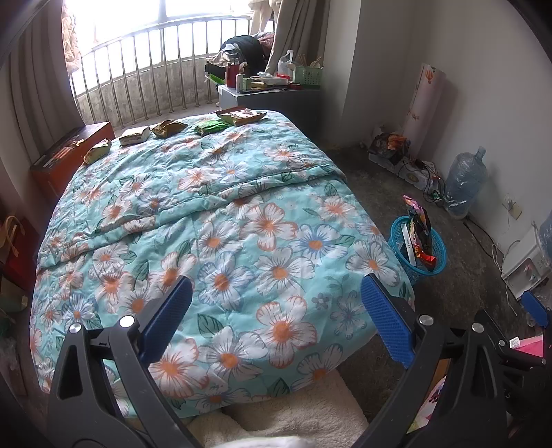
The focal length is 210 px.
point (x=254, y=173) depth (millimetres) ... 332
point (x=183, y=97) depth value (millimetres) ... 1874
the snack packets at pixel (x=169, y=128) depth from viewpoint (millimetres) ... 429
estimated 3D distance, point (x=254, y=173) to the bed at pixel (x=214, y=221) (millimetres) ... 103
depth reading for point (x=180, y=349) (millimetres) ... 165
